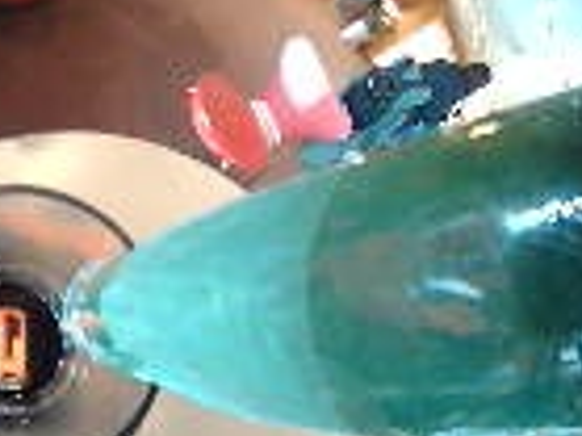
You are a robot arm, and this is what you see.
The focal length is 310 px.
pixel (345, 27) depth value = 19.1 feet
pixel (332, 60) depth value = 14.1 feet
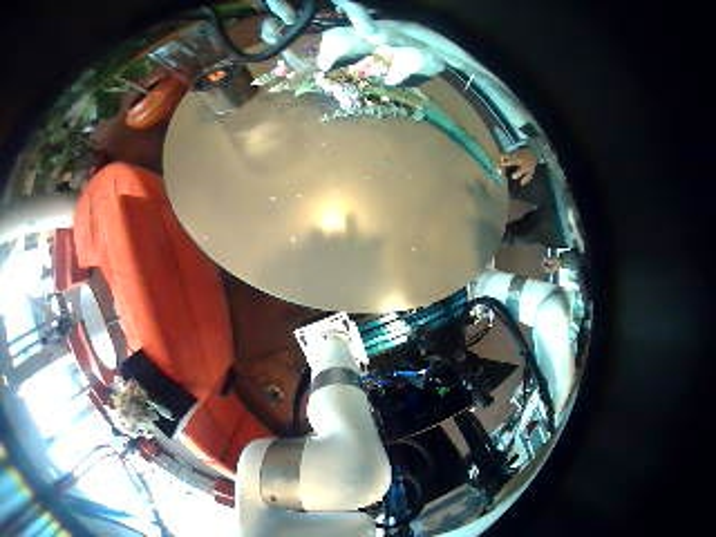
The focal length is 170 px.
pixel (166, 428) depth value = 1.7 feet
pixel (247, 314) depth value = 3.8 feet
